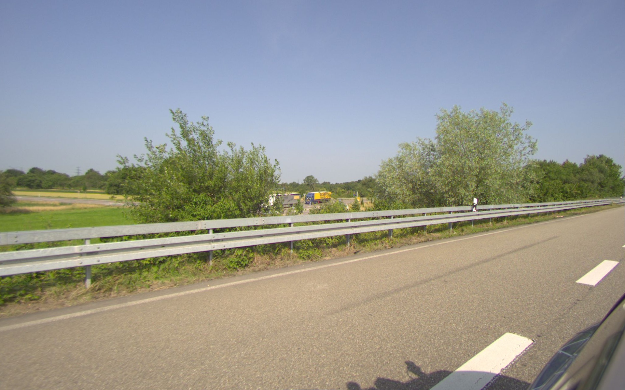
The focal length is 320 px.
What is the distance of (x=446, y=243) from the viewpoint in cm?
955

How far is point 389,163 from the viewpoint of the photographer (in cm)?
2326

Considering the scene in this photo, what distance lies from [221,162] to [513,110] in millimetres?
20116

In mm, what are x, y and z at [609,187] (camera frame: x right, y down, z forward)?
(68993, -767, 74135)

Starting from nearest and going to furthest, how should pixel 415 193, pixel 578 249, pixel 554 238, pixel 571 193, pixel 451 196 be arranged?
pixel 578 249
pixel 554 238
pixel 451 196
pixel 415 193
pixel 571 193

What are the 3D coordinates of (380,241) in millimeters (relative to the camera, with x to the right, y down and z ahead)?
(2233, 1486, 9947)

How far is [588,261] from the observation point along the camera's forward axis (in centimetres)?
709

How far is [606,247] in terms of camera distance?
29.3ft

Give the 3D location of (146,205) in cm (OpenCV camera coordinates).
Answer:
(-551, 47, 1099)

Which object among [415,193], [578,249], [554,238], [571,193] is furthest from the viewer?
[571,193]

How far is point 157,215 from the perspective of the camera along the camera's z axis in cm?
980

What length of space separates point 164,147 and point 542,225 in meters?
16.4

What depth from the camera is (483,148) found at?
728 inches

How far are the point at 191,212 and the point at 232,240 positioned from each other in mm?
3304

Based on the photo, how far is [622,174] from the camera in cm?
7874

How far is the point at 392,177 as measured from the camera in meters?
23.1

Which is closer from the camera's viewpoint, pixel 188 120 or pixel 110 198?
pixel 188 120

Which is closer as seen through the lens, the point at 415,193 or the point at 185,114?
the point at 185,114

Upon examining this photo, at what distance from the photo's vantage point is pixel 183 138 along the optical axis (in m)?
9.92

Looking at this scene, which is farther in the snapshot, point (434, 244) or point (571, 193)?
point (571, 193)

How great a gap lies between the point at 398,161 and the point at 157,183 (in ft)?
56.4

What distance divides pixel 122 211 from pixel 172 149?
2377 millimetres

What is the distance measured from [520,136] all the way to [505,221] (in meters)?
7.58
